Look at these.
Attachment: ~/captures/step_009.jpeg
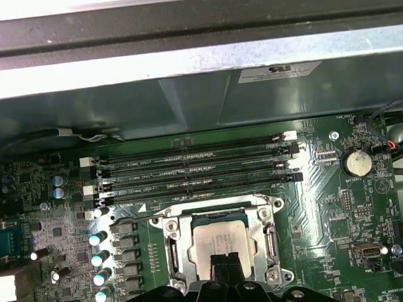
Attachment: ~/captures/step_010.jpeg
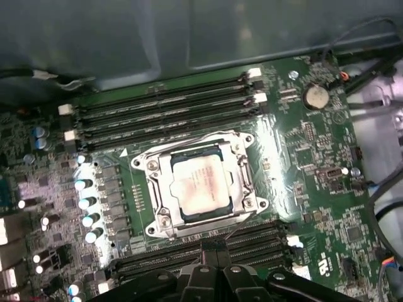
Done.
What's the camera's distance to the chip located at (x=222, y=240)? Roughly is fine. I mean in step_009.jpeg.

approx. 8 inches

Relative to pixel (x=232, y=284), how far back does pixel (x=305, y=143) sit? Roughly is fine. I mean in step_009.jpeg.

approx. 4 inches

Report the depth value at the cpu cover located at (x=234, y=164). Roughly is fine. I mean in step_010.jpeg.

approx. 8 inches

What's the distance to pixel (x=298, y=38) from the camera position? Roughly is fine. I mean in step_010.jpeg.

approx. 7 inches

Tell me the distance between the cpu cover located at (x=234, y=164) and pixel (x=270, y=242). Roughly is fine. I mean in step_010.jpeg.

approx. 3 inches

